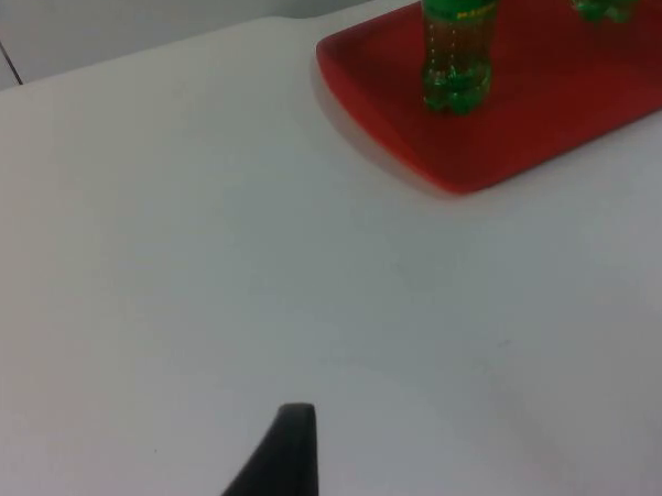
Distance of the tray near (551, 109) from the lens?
60.4 cm from the camera.
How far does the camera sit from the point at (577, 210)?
Looks like 52.8 cm.
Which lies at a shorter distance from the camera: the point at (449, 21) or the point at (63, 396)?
The point at (63, 396) is closest.
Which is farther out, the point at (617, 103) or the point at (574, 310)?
The point at (617, 103) is further.
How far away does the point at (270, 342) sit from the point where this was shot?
It's 47.3 cm away.
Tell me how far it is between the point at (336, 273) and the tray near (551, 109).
It comes to 25.6 cm.
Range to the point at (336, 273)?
50.8 cm, roughly.
